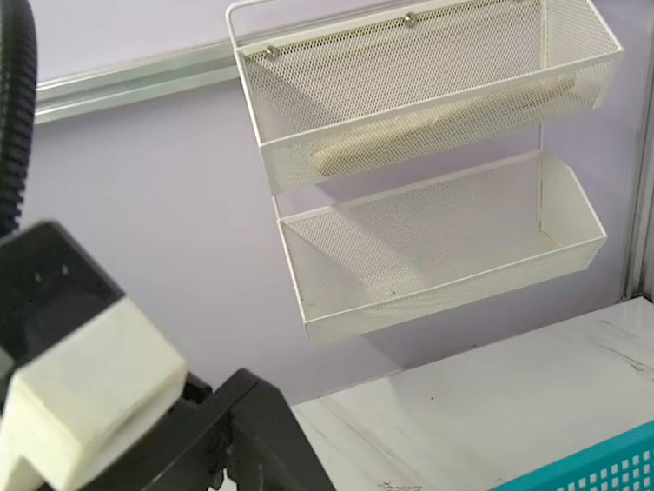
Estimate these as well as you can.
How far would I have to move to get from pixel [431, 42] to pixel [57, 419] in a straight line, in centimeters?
57.8 cm
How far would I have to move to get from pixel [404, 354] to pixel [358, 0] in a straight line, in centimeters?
41.3 cm
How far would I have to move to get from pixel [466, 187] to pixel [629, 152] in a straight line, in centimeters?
23.2 cm
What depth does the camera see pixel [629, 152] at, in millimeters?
743 mm
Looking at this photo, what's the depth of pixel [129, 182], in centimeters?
64.4 cm
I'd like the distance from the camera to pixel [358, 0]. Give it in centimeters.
61.5 cm
